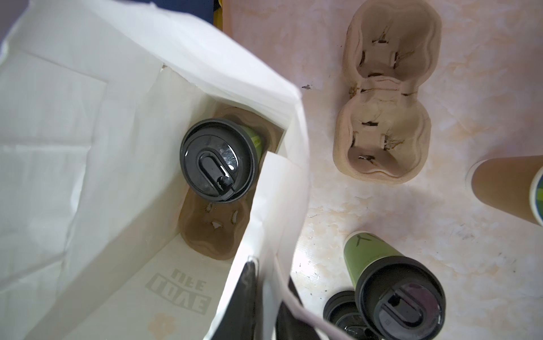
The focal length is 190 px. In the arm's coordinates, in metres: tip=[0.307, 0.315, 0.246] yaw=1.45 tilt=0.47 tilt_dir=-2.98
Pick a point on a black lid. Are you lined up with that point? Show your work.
Black lid: at (400, 295)
Going straight down, the gripper lands at: (261, 269)
Offset right in the image ≈ 0.127 m
Offset up in the image ≈ -0.081 m
Image right, in the arm's axes = (cos(yaw), sin(yaw)) = (cos(1.45), sin(1.45)) = (0.121, 0.993)
Image up, in the arm's axes = (-sin(yaw), cos(yaw)) = (-0.993, 0.121)
Move = offset right * image right + offset up * image up = 0.127 * (0.121, 0.993) + (-0.081) * (-0.993, 0.121) = (0.096, 0.116) m
Target = tip + move = (0.307, 0.315) + (0.096, 0.116) = (0.403, 0.431) m
Length of the move = sqrt(0.096^2 + 0.116^2) = 0.151 m
Lined up (within 0.02 m)? 0.151 >= 0.02, so no
